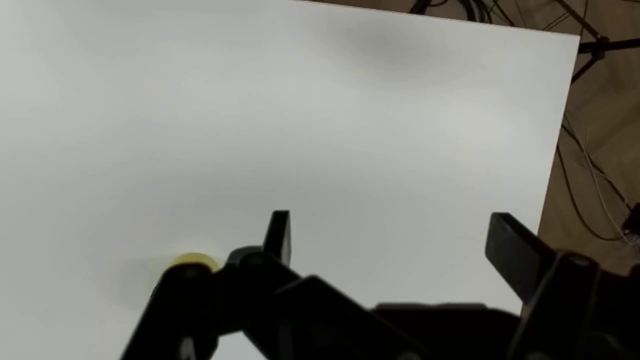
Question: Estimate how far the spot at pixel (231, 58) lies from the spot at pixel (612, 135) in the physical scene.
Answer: 1957mm

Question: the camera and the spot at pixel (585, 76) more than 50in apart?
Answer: yes

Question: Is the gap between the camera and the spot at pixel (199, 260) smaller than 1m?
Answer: yes

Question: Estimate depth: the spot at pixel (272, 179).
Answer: 603mm

